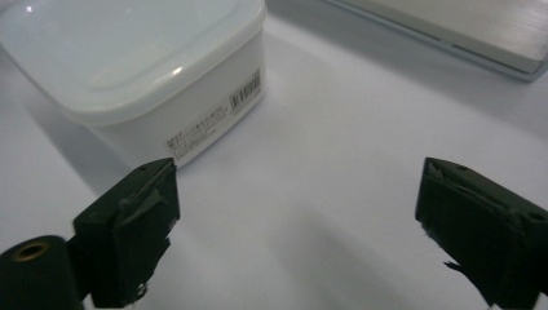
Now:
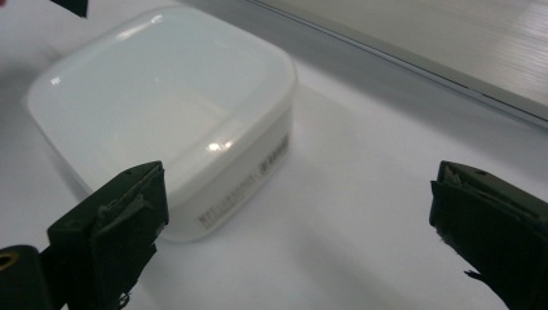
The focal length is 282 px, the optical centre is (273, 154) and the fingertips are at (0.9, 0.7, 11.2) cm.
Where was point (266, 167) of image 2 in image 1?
[238, 102]
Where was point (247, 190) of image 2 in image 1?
[218, 124]
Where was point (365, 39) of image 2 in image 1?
out of view
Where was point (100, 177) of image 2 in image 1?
[74, 97]
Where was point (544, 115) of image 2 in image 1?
[516, 64]
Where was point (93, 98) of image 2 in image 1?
[66, 27]
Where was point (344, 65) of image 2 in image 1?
[319, 20]
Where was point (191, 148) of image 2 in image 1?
[154, 66]
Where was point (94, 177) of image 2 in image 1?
[68, 97]
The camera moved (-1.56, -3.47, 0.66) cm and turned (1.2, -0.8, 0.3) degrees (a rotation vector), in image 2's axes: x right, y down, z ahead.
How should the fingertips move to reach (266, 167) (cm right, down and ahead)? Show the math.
Same point in image 1: (238, 102)
Lens distortion: small
Without the rotation = (238, 102) rotated by (-1.2, 0.8, -0.3) degrees = (242, 108)
Shift in y = 108 - 167 = -59 px
Pixels from centre = 108 - 154 = -46 px
Depth = (focal length × move down - pixels from centre × move ahead) / shift = (282 × (-3.47) - (-46) × 0.66) / (-59) = (-978.54 - (-30.36)) / (-59) = -948.18 / (-59) = 16.1 cm
Right of the camera = (x - centre x) × depth / focal length = (266 - 273) × 16.1 / 282 = -0.4 cm
Down from the camera = (y - centre y) × depth / focal length = (167 - 154) × 16.1 / 282 = 0.7 cm
From the fingertips = (right, down, depth) - fingertips = (-0.4, 0.7, 16.1) - (0.9, 0.7, 11.2) = (-1.3, 0.0, 4.9) cm
Between the fingers? no
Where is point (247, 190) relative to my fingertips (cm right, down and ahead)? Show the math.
Same point in image 1: (218, 124)
Lens distortion: small
Without the rotation = (218, 124) rotated by (-1.2, 0.8, -0.3) degrees = (222, 130)
Shift in y = 130 - 190 = -60 px
Pixels from centre = 130 - 154 = -24 px
Depth = (focal length × move down - pixels from centre × move ahead) / shift = (282 × (-3.47) - (-24) × 0.66) / (-60) = (-978.54 - (-15.84)) / (-60) = -962.7 / (-60) = 16.0 cm
Right of the camera = (x - centre x) × depth / focal length = (247 - 273) × 16.0 / 282 = -1.5 cm
Down from the camera = (y - centre y) × depth / focal length = (190 - 154) × 16.0 / 282 = 2.0 cm
From the fingertips = (right, down, depth) - fingertips = (-1.5, 2.0, 16.0) - (0.9, 0.7, 11.2) = (-2.4, 1.3, 4.8) cm
Between the fingers? no
